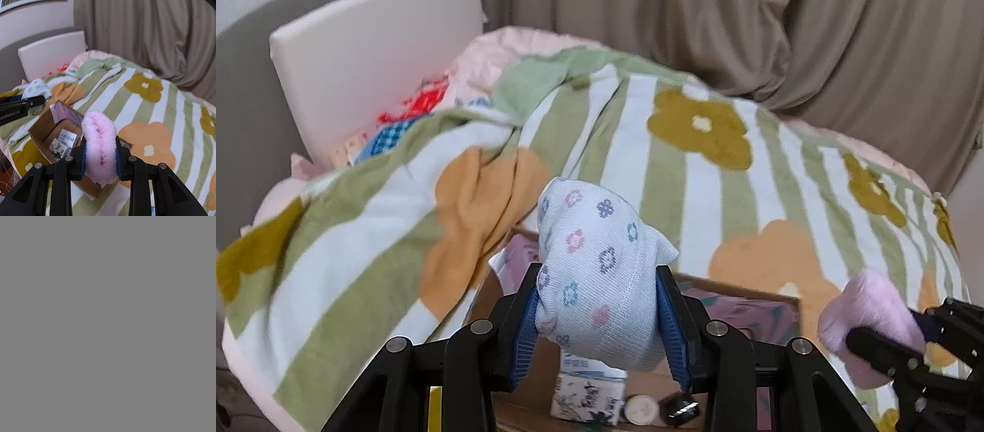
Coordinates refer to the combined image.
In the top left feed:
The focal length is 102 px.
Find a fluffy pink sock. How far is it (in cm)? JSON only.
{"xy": [99, 141], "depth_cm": 9.7}
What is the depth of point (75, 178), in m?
0.064
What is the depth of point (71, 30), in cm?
73.8
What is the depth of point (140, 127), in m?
0.398
